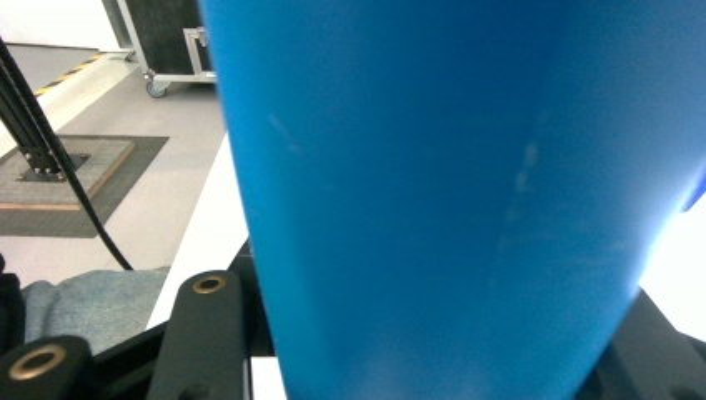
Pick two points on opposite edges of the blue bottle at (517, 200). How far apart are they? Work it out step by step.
Real size ≈ 5.9 cm
Edge pixels: (243, 200), (685, 200)
Size in pixels = 685 - 243 = 442 px
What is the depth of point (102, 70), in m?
1.968
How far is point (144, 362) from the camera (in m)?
0.071
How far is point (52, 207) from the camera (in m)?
1.142
